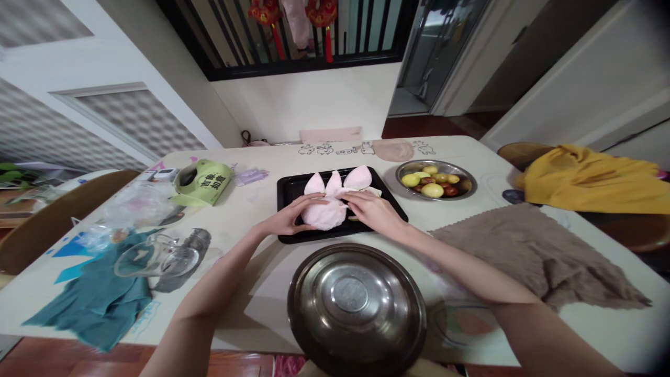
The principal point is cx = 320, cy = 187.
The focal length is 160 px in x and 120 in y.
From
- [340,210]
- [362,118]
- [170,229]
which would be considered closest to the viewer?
[340,210]

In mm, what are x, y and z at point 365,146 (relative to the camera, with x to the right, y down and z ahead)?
(191, -232, 701)

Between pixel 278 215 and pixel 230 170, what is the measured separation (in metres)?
0.395

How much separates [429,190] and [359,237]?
0.241 metres

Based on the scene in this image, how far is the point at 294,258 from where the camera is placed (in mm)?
394

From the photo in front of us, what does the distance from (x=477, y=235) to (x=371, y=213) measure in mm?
305

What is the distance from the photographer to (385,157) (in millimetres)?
637

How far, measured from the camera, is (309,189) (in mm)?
530

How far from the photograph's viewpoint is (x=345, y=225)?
16.46 inches

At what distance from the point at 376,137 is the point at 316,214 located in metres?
1.082

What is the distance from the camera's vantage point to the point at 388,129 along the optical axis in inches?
96.09

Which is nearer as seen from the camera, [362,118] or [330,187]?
[330,187]

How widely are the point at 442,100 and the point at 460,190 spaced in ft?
8.580

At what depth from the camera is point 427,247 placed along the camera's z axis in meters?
0.286

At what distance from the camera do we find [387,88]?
918mm

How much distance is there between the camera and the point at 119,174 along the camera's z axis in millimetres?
1156

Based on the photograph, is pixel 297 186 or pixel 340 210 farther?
pixel 297 186

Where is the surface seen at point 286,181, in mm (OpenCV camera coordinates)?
(-108, -25, 526)

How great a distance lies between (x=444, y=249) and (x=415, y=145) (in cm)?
56.4

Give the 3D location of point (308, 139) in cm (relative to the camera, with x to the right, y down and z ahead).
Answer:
(-8.6, -45.8, 118.3)

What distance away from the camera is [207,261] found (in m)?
0.407

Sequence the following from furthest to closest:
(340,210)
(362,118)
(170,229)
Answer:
(362,118) → (170,229) → (340,210)

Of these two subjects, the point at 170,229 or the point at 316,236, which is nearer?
the point at 316,236
